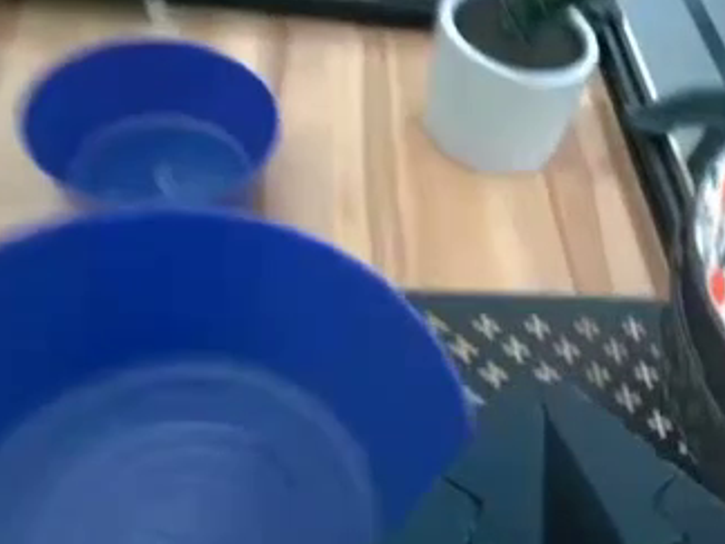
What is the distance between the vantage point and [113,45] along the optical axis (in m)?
0.402

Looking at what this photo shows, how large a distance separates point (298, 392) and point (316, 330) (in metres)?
0.019

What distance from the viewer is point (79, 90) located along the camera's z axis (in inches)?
15.82

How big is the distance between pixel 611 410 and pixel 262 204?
0.256 metres

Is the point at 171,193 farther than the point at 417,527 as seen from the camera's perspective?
Yes

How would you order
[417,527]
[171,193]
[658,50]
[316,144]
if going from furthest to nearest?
[658,50] > [316,144] > [171,193] > [417,527]

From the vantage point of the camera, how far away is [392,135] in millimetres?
457

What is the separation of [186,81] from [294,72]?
81mm

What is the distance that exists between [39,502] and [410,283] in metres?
0.248

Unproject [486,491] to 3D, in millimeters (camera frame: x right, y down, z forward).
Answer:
(12, 21, 69)

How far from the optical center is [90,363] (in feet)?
0.573

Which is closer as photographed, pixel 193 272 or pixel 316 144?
pixel 193 272

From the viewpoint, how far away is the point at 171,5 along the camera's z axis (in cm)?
49.7

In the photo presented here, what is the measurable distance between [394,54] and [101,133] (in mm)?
197

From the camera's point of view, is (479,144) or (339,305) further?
(479,144)

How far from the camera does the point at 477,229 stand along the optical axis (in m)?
0.420

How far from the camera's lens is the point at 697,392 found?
0.484ft

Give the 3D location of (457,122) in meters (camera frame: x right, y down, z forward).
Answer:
(0.058, -0.089, 0.432)

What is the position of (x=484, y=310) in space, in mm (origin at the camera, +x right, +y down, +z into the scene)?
(37, 12, 217)

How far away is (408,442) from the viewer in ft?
0.511

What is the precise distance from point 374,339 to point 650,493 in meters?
0.097

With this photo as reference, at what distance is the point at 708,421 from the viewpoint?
147mm

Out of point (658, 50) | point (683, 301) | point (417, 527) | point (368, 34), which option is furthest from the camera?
point (658, 50)
